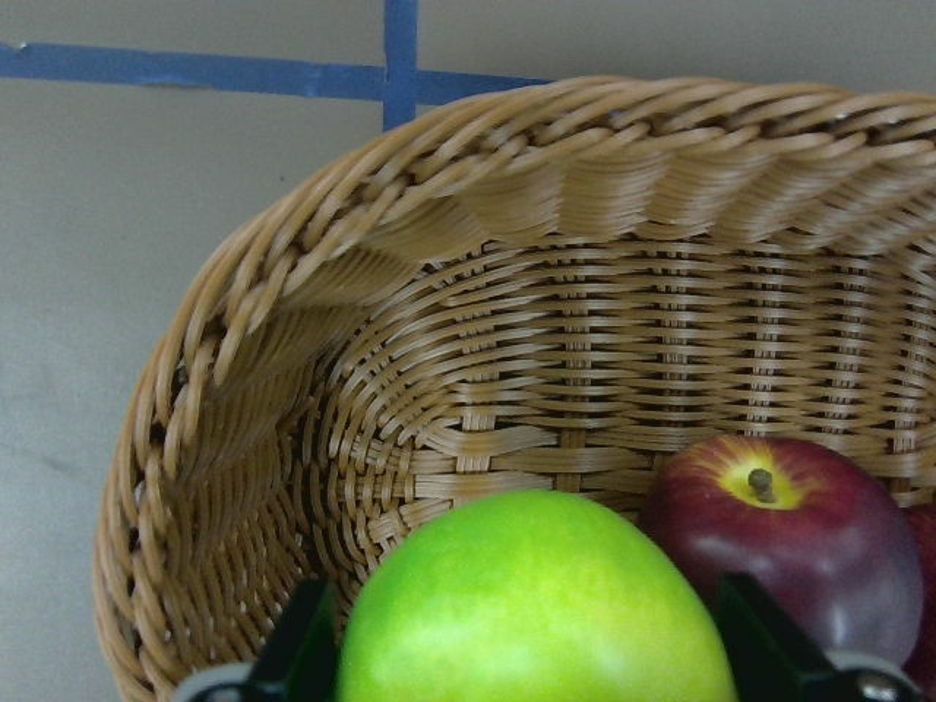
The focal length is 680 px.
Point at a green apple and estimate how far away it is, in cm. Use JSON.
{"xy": [531, 595], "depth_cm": 12.8}
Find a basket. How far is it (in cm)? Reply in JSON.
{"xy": [563, 281], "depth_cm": 21.6}
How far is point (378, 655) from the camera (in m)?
0.130
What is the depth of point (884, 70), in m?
0.225
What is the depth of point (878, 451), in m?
0.245
